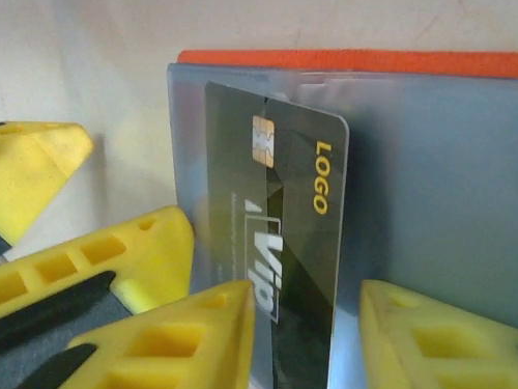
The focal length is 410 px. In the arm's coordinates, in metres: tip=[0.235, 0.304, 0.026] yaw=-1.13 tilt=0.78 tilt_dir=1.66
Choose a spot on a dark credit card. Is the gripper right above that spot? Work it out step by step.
Dark credit card: pixel (286, 218)
Going straight down, the gripper lands at: (317, 295)
Gap right in the image ≈ -0.011 m
Gap up in the image ≈ 0.016 m
Image right, in the arm's axes = (cos(yaw), sin(yaw)) = (cos(-1.13), sin(-1.13)) = (0.427, -0.904)
Image up, in the arm's axes = (-sin(yaw), cos(yaw)) = (0.904, 0.427)
Move = gap right × image right + gap up × image up = -0.011 × (0.427, -0.904) + 0.016 × (0.904, 0.427) = (0.010, 0.017) m
New position = tip + move = (0.235, 0.304) + (0.010, 0.017) = (0.245, 0.321) m
Distance to move = √(0.010² + 0.017²) = 0.01972 m
Lined up (within 0.02 m)? 0.01972 < 0.02, so yes
